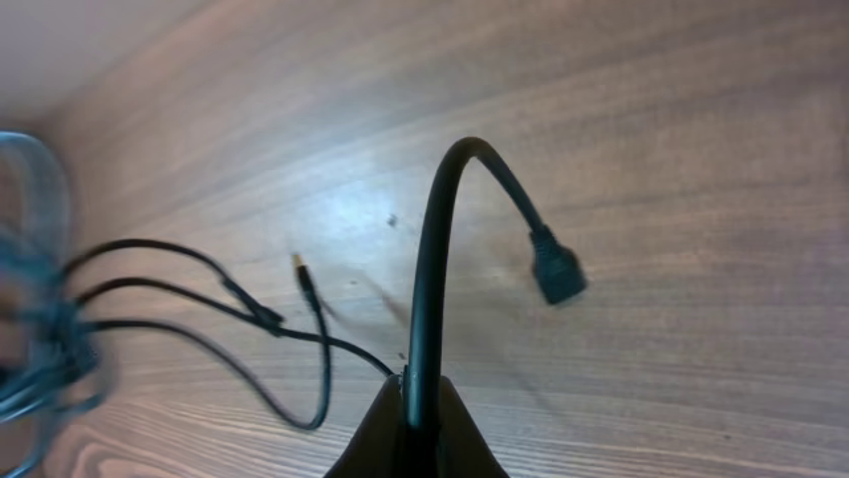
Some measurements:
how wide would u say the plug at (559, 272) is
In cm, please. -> 3.4cm
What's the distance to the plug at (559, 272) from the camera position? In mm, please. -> 322mm
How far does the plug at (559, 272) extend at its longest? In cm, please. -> 5.4cm
